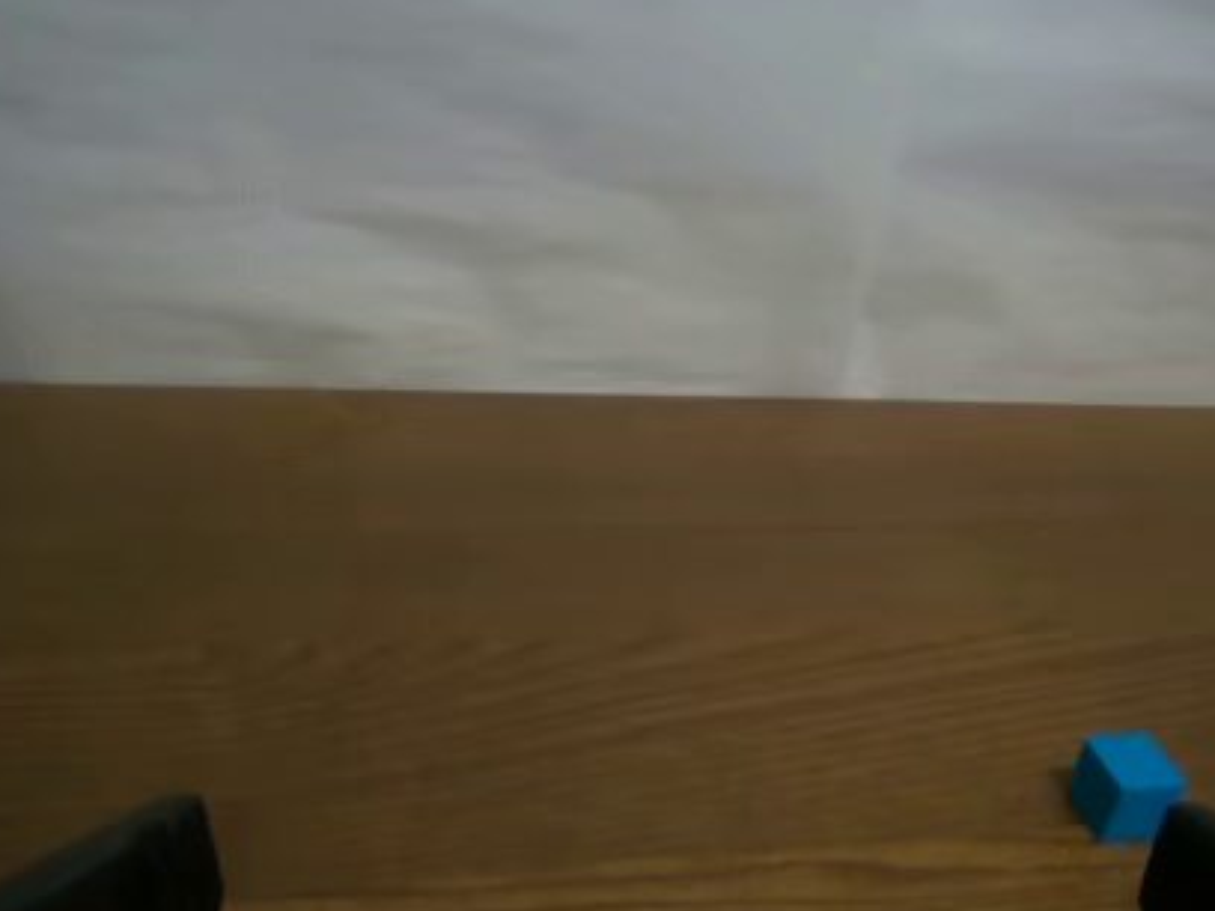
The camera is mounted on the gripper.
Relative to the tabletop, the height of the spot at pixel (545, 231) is 106 mm.
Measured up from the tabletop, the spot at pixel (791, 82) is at 202 mm.
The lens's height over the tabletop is 255 mm.
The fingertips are 177 mm off the tabletop.
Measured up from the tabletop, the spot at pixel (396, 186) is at 128 mm.
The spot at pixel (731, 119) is 179 mm above the tabletop.
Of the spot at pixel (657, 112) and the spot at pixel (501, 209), the spot at pixel (657, 112) is higher.
